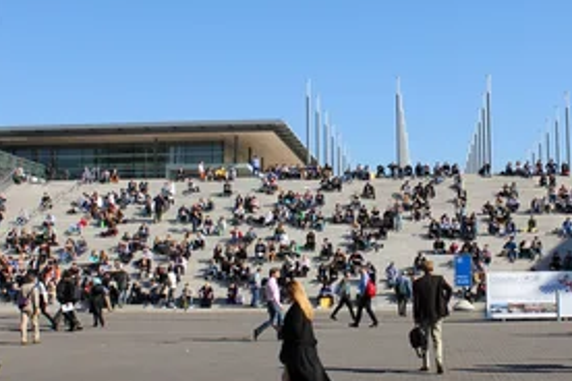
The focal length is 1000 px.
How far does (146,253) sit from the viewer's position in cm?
4063

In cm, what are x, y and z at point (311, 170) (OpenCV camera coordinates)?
(136, -102, 5195)

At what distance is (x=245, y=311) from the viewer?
34.1 metres

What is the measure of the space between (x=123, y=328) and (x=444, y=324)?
8.58 m

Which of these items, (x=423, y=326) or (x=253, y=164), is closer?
(x=423, y=326)

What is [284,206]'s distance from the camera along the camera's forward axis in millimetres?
45542

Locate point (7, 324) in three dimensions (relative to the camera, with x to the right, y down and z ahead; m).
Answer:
(-7.89, 3.79, 28.92)

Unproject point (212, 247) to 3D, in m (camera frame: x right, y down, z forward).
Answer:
(-3.07, 2.40, 42.28)

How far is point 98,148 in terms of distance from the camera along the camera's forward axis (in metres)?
73.1

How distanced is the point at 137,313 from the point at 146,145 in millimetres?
39121

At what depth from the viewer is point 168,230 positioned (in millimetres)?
44378

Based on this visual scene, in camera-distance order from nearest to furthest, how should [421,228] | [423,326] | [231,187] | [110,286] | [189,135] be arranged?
1. [423,326]
2. [110,286]
3. [421,228]
4. [231,187]
5. [189,135]

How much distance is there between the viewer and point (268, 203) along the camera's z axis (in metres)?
47.2

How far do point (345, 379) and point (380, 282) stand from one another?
23654 mm

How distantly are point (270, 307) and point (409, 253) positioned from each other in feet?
63.5

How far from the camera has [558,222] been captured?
4123 centimetres

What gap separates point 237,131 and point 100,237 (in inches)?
1040

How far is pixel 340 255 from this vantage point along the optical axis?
37934mm

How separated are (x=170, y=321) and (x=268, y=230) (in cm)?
1422

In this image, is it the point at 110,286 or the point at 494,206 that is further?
the point at 494,206

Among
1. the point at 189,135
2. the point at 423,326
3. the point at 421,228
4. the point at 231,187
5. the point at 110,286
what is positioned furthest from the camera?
the point at 189,135

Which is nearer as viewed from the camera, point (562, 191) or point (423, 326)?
point (423, 326)

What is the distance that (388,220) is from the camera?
41944 millimetres
